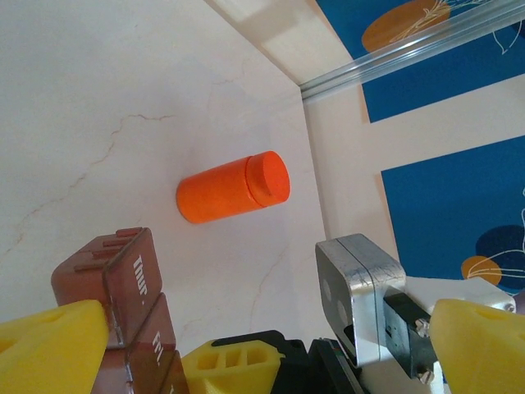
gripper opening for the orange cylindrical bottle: 0.049 metres
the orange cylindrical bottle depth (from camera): 0.291 metres
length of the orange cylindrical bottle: 0.117 metres
